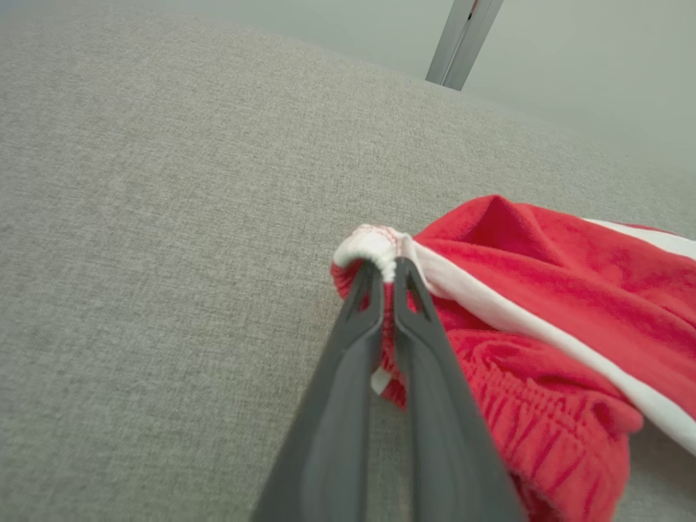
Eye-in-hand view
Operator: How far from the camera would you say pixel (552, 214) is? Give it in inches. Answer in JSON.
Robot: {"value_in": 6.4}
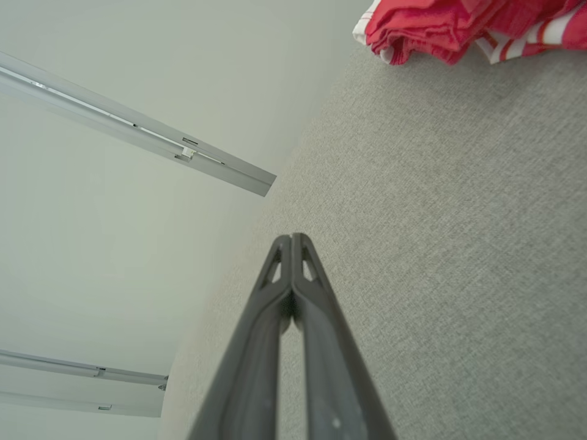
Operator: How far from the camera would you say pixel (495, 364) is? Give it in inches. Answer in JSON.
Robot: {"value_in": 5.1}
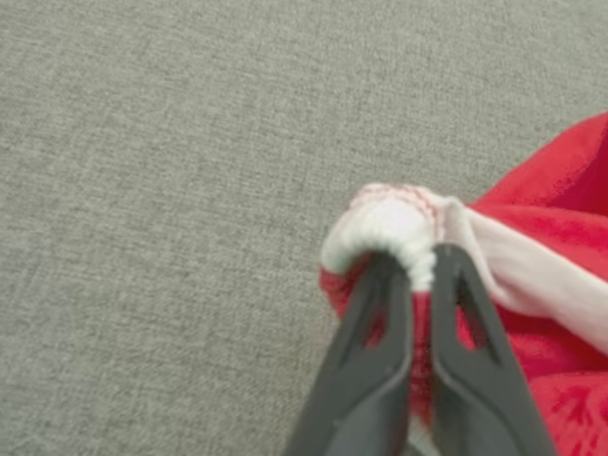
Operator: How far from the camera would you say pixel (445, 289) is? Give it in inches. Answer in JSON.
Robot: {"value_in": 3.5}
